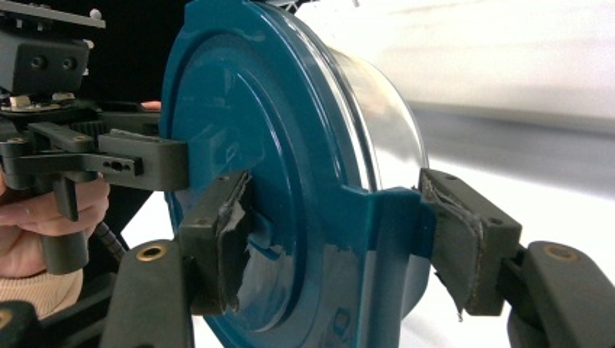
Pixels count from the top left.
**Question:** If I'm looking through this camera, how far away is the spot at pixel (547, 51), in inches? Just the number.
**Answer:** 9.3

**Question:** How much is the distance from the spot at pixel (369, 48) to the spot at pixel (298, 190), in inches? Just the number.
**Answer:** 12.8

**Question:** Which has more distance from the camera: the spot at pixel (556, 179) or the spot at pixel (298, 190)?
**Answer:** spot at pixel (556, 179)

**Question:** Which of the spot at pixel (369, 48) and the spot at pixel (274, 235) is the camera farther from?
**Answer:** spot at pixel (369, 48)

**Question:** How do the spot at pixel (228, 274) and the spot at pixel (451, 80) compare, which is closer to the camera?
**Answer:** spot at pixel (228, 274)

**Question:** Let me check the distance from the spot at pixel (274, 235) to the spot at pixel (556, 179). Answer in inches. Just the number.
**Answer:** 7.9

